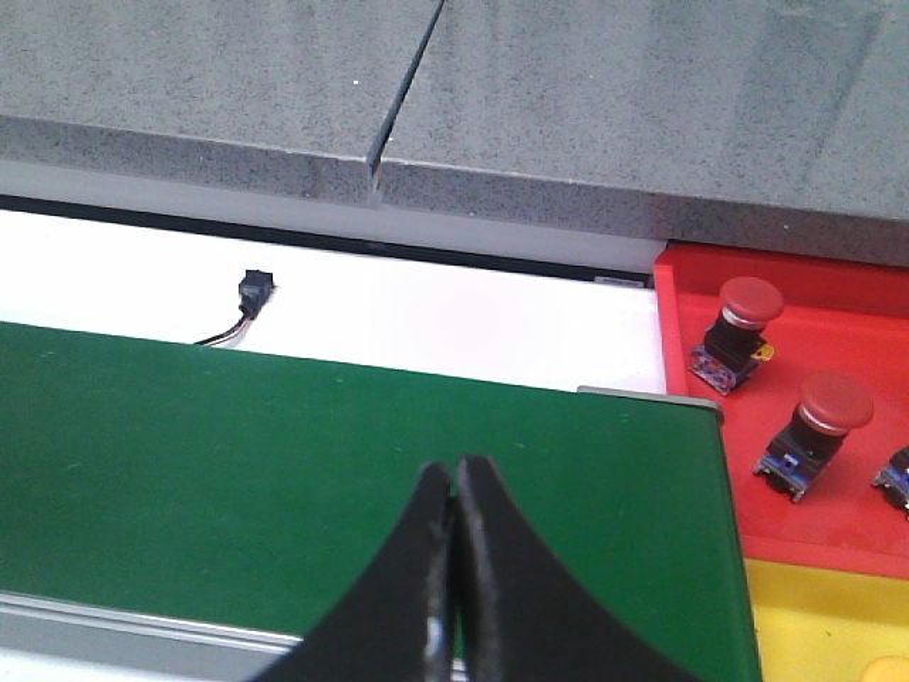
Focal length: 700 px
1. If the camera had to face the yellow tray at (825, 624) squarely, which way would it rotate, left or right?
right
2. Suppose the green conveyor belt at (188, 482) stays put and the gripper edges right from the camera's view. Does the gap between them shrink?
no
